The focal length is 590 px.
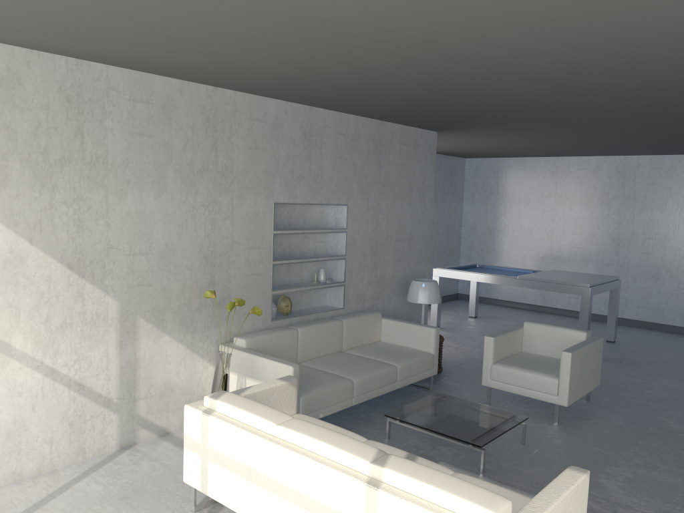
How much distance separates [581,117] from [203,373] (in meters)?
3.81

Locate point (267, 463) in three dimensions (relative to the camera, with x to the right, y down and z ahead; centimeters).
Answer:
(-35, 97, 278)

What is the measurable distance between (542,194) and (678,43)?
22.9ft

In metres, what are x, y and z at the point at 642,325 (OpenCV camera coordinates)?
(4.38, 1.01, 8.62)

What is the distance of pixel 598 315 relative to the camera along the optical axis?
29.6 feet

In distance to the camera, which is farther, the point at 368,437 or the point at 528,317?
the point at 528,317

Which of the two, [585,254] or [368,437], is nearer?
[368,437]

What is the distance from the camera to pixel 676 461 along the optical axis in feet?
13.5

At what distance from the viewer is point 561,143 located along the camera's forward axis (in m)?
7.28

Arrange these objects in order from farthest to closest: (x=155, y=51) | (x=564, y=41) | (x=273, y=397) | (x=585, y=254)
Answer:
(x=585, y=254)
(x=273, y=397)
(x=155, y=51)
(x=564, y=41)

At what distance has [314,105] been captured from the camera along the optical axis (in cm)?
498

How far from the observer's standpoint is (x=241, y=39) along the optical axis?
9.69 ft

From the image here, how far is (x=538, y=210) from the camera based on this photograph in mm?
9557

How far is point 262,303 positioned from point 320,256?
812 mm

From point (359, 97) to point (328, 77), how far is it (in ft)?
2.37

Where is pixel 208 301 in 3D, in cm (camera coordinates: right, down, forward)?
(-100, 34, 442)

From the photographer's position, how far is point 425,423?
413cm

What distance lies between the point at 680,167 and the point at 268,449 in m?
7.71

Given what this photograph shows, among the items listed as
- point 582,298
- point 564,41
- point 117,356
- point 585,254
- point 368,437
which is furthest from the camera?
point 585,254

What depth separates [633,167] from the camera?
8.60 m

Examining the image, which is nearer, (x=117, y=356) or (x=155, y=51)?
(x=155, y=51)

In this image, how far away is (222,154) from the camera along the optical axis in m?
4.39

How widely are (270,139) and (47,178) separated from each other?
1.79m
